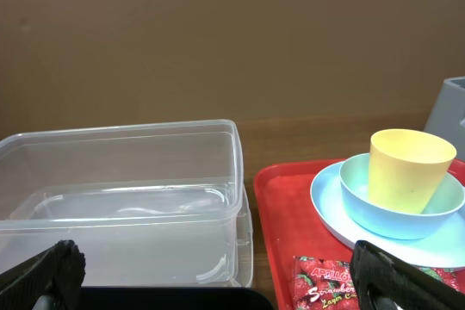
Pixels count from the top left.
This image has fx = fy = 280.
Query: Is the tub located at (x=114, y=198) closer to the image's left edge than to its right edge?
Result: yes
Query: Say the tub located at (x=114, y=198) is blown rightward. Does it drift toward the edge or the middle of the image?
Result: the middle
